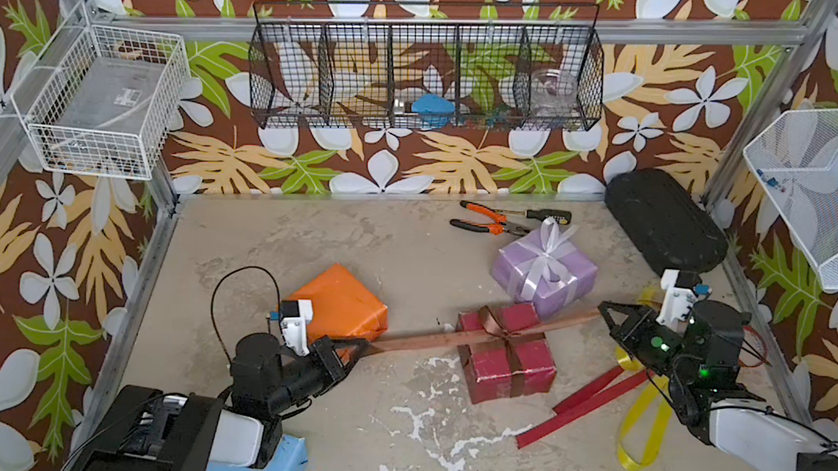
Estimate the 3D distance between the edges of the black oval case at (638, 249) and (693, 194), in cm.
17.5
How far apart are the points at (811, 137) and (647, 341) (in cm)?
51.0
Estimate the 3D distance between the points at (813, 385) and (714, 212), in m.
0.436
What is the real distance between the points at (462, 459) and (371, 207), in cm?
57.0
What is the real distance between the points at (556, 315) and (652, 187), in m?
0.372
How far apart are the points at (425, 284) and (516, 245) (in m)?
0.188
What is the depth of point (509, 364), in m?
0.900
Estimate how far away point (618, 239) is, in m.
1.165
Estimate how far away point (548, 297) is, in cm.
98.3
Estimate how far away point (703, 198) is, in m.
1.268
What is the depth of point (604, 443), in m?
0.901
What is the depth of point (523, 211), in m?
1.195
